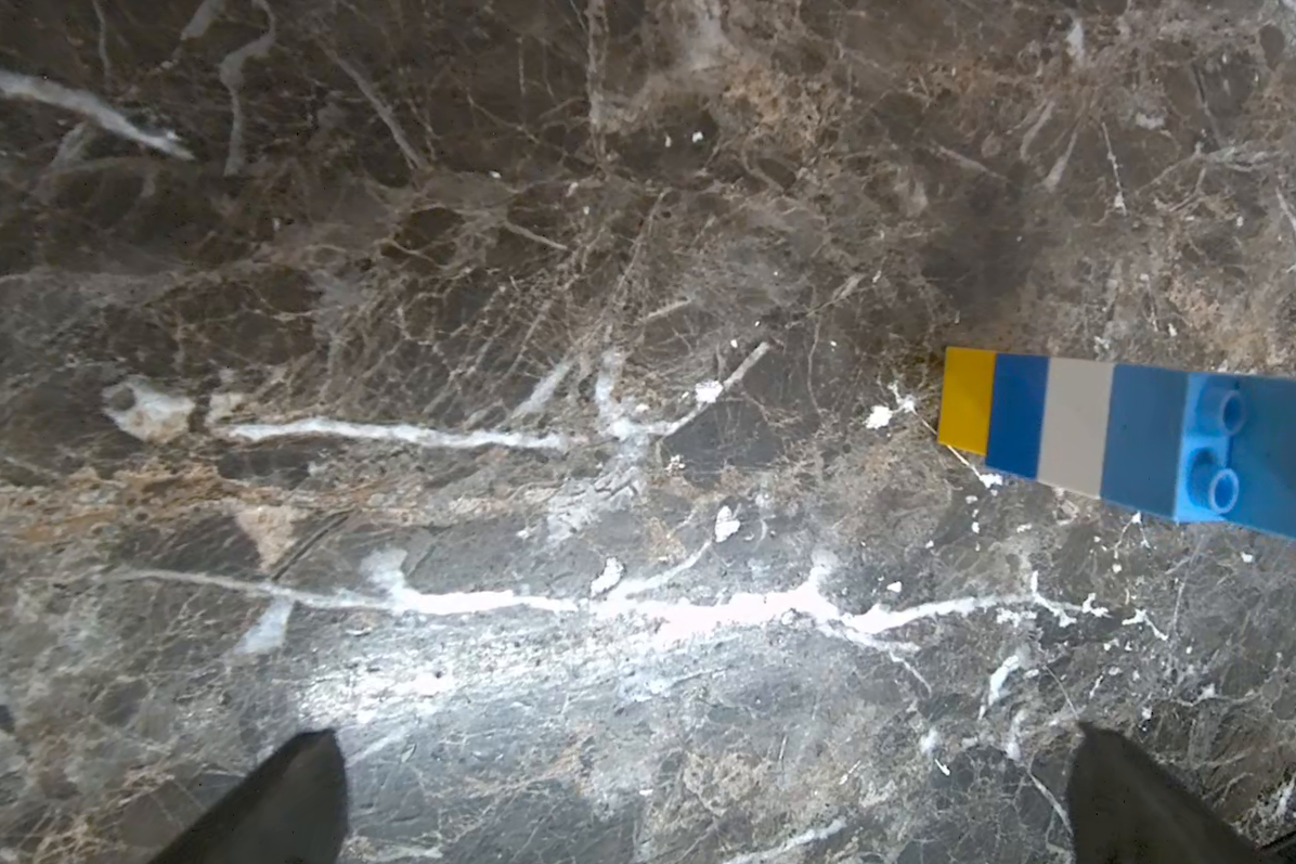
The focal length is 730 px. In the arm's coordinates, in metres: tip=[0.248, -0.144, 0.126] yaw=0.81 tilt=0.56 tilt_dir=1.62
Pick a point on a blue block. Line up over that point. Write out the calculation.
Blue block: pixel (1253, 458)
Where the gripper would land: (538, 528)
Offset right in the picture: about 0.130 m
Offset up in the picture: about 0.027 m
Picture right, in the arm's axes = (cos(yaw), sin(yaw)) = (cos(0.81), sin(0.81)) = (0.689, 0.724)
Picture up, in the arm's axes = (-sin(yaw), cos(yaw)) = (-0.724, 0.689)
Move = offset right * picture right + offset up * picture up = 0.130 * (0.689, 0.724) + 0.027 * (-0.724, 0.689) = (0.070, 0.113) m
Target = tip + move = (0.248, -0.144) + (0.070, 0.113) = (0.318, -0.031) m
Distance to move = sqrt(0.070^2 + 0.113^2) = 0.133 m
Lined up before moving (within 0.02 m)? 0.133 >= 0.02, so no
